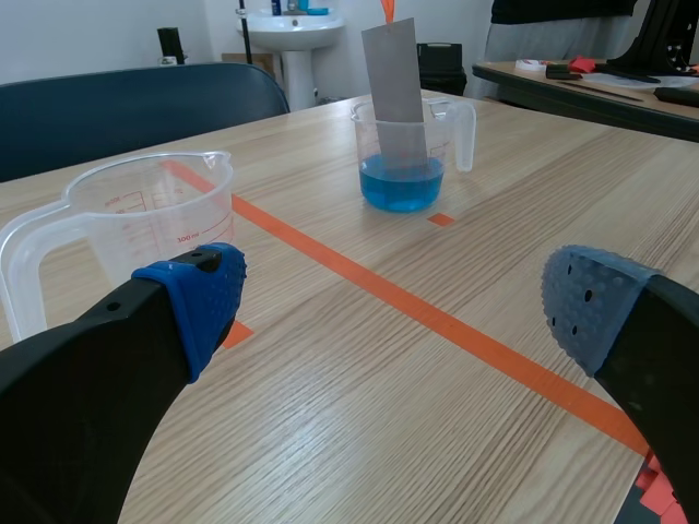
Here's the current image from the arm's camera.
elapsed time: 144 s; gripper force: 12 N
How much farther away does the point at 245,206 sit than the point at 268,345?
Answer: approx. 15.6 cm
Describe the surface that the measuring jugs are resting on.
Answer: A light wood-grain tabletop
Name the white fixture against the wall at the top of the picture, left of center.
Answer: A pedestal sink
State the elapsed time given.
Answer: The elapsed time is 144 s.
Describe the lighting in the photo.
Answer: Fairly even indoor lighting
